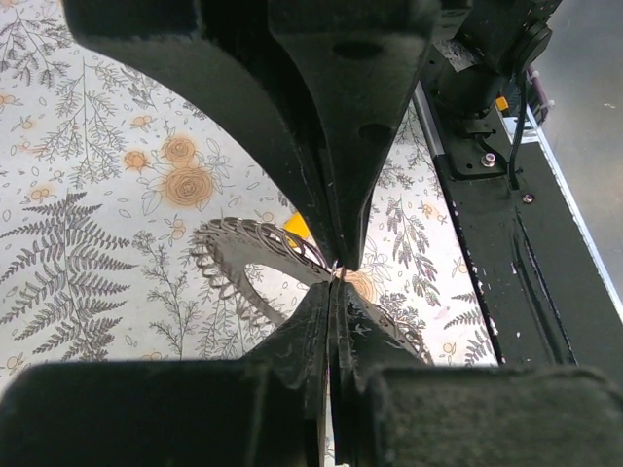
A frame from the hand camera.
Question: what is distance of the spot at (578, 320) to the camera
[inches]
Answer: The camera is 13.5 in from the spot at (578, 320).

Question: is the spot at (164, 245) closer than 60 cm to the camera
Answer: yes

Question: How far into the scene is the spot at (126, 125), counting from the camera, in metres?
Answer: Somewhere near 0.408 m.

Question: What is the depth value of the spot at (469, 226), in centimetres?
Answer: Roughly 38.0 cm.

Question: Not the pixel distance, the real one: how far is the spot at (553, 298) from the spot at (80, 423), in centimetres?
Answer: Approximately 39.4 cm.

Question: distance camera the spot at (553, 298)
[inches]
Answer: Looks like 13.8 in.

